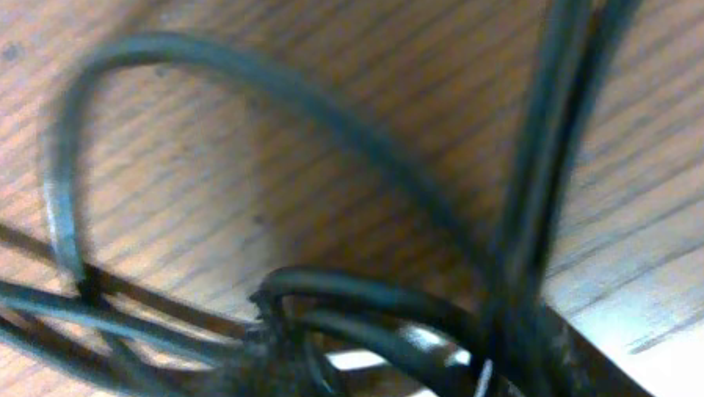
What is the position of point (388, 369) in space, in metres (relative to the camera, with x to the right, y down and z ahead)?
(0.008, 0.035, 0.105)

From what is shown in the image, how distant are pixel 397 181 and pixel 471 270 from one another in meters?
0.023

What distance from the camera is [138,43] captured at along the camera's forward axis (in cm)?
10.2

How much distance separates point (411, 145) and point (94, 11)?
0.068 m

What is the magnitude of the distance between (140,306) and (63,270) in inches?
0.75

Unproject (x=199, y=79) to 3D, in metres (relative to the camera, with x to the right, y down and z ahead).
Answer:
(-0.030, -0.024, 0.102)

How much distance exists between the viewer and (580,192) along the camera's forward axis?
0.309 feet

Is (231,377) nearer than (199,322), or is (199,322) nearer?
(231,377)

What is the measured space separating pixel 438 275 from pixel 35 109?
9.0cm

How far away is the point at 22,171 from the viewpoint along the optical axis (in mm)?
114

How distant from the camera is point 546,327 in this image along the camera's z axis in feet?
0.245

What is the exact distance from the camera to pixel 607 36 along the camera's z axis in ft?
0.284

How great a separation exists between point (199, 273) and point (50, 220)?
0.115ft

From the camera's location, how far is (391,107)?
3.80 inches

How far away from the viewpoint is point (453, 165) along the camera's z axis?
0.097m

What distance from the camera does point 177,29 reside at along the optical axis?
0.329 feet

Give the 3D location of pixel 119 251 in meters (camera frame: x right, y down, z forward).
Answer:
(-0.050, 0.011, 0.115)

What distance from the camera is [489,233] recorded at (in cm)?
9.7

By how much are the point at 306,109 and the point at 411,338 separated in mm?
49

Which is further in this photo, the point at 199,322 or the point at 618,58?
the point at 199,322

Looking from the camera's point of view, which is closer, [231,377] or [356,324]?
[231,377]
